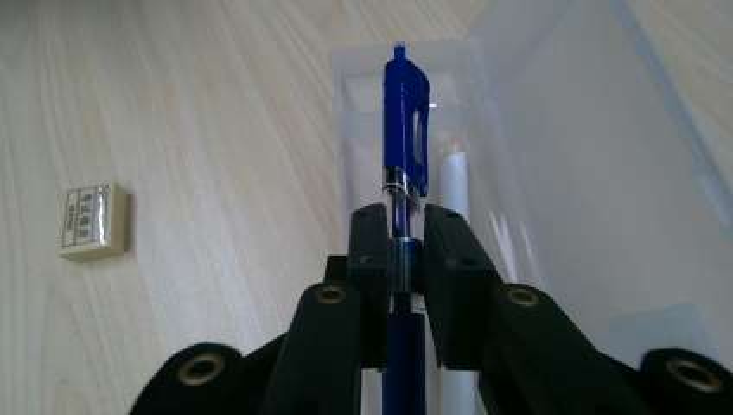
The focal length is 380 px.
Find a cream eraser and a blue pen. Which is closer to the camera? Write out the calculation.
Cream eraser: pixel (95, 203), depth ≈ 16.7 cm
Blue pen: pixel (405, 80), depth ≈ 10.7 cm
Comparison: 10.7 < 16.7
Closer to the camera: blue pen
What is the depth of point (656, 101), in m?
0.101
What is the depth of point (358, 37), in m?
0.224
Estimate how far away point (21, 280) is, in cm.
16.6
